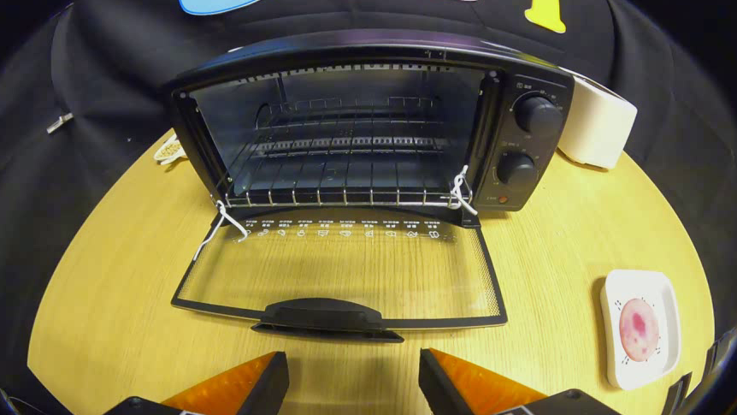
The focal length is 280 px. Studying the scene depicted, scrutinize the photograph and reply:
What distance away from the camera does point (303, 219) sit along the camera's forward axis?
30.8 centimetres

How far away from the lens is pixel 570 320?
202 mm

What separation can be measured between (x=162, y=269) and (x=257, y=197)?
0.166m

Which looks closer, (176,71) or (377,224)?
(377,224)

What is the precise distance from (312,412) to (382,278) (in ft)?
0.488

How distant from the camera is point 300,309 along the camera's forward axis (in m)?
0.219

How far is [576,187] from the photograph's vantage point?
1.156 ft

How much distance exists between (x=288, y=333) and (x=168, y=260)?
0.199 meters

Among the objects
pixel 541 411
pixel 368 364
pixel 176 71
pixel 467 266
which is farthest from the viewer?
pixel 176 71

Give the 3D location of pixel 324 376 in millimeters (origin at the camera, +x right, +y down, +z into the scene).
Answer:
(-34, 151, 180)

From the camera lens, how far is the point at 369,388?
0.564 feet

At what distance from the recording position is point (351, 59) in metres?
0.162

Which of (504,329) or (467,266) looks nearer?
(504,329)

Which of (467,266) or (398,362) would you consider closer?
(398,362)

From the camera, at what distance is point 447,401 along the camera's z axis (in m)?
0.087

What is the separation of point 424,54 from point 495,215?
0.762 ft

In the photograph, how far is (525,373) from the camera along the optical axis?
0.170 meters

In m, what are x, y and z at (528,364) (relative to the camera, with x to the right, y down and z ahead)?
(0.143, 0.149, 0.176)

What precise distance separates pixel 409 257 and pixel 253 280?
0.514 ft

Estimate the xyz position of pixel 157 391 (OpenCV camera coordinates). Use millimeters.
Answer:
(-205, 195, 151)

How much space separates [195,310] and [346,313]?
5.96 inches

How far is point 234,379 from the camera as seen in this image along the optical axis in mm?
95

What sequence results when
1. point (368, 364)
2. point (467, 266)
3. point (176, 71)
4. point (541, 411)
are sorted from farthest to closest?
point (176, 71)
point (467, 266)
point (368, 364)
point (541, 411)
